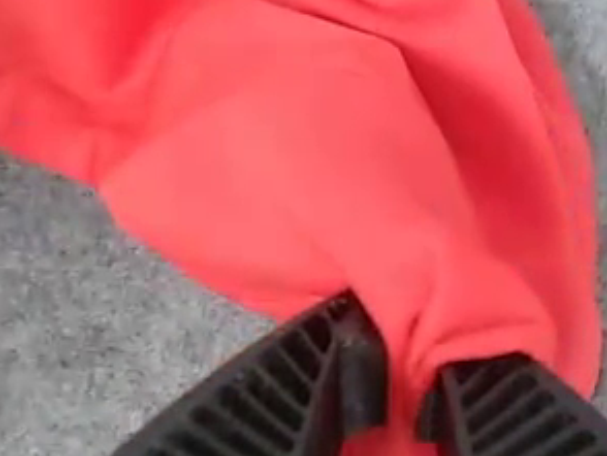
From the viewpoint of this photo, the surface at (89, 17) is 0.210 m away.
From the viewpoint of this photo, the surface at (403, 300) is 0.132 m away.
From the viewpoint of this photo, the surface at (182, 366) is 0.243 m away.
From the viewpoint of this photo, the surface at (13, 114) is 0.217 m away.
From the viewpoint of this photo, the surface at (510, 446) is 0.102 m away.
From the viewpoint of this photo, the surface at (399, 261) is 0.136 m away.
